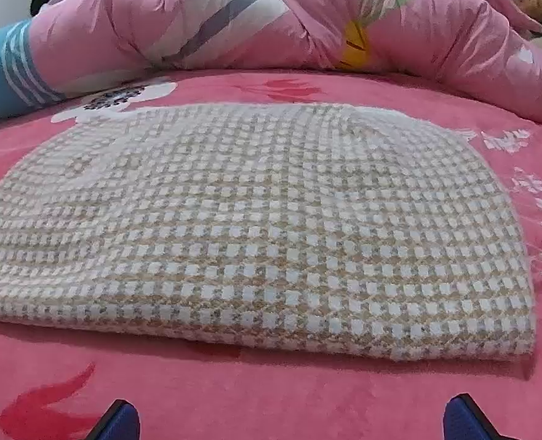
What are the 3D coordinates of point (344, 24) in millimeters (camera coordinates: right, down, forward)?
(129, -372, 633)

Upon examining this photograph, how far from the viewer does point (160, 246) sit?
0.738 feet

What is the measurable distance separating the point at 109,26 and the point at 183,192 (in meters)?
0.602

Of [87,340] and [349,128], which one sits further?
[349,128]

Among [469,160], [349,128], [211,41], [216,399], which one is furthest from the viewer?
[211,41]

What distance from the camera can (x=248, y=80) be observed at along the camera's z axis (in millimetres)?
654

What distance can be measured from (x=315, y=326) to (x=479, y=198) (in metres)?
0.167

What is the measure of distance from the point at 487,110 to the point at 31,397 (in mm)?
703

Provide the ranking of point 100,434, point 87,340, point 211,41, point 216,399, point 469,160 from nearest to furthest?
point 100,434 < point 216,399 < point 87,340 < point 469,160 < point 211,41

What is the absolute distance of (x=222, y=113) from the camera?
1.173 ft

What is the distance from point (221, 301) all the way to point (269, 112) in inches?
8.43

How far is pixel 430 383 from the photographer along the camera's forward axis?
0.593ft

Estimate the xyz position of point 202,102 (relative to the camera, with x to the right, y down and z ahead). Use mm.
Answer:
(-108, -190, 577)

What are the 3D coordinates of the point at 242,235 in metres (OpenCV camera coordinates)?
(-0.017, 0.009, 0.225)

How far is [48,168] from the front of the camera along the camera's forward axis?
0.332m

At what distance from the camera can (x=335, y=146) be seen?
312mm

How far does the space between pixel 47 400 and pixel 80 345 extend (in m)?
0.043

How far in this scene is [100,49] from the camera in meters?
0.667

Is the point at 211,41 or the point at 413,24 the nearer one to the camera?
the point at 413,24

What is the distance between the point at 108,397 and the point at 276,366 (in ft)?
0.322

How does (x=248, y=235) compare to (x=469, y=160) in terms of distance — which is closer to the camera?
(x=248, y=235)

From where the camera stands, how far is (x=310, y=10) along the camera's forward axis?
25.18 inches

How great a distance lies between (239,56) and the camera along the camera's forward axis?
27.83 inches
